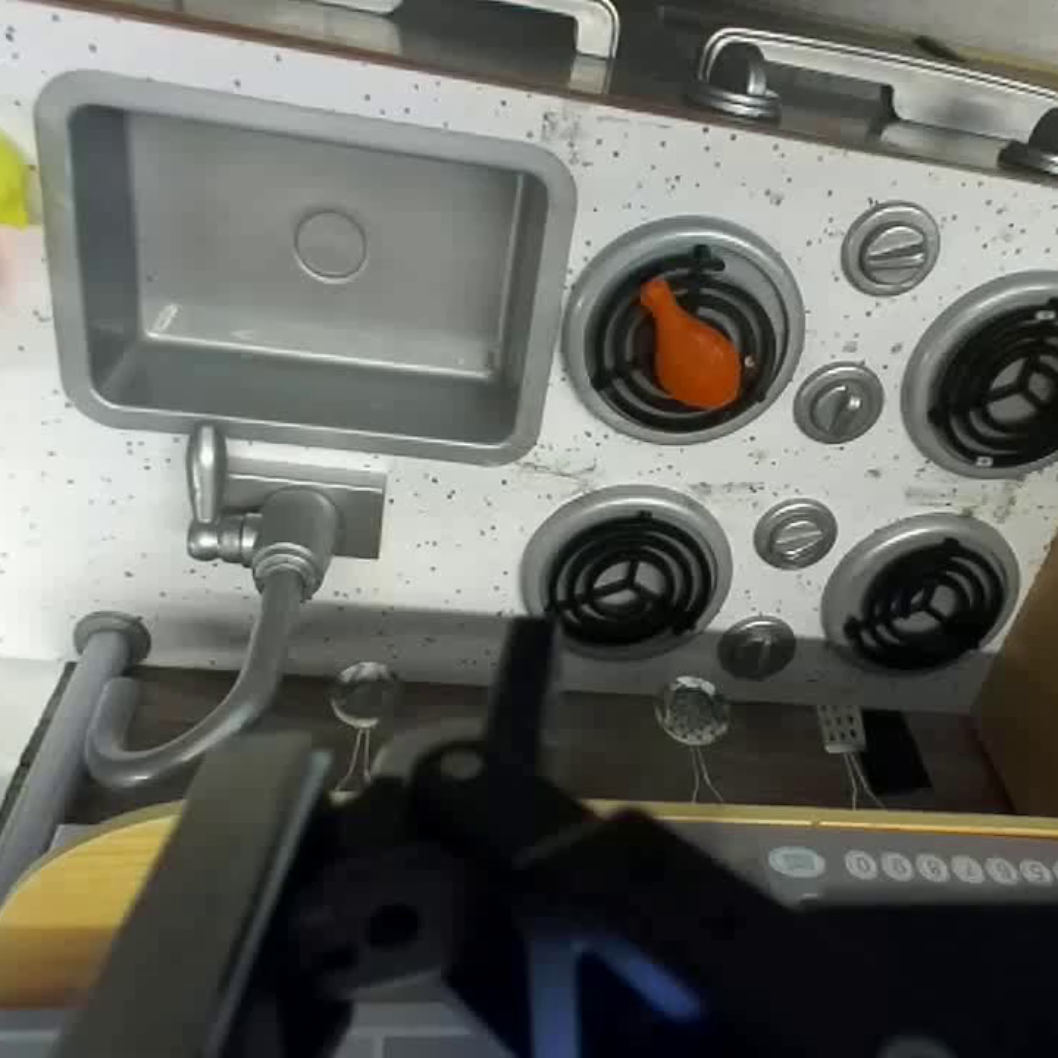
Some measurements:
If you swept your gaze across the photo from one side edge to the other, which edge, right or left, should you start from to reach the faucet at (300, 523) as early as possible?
left
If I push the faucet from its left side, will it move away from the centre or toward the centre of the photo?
toward the centre
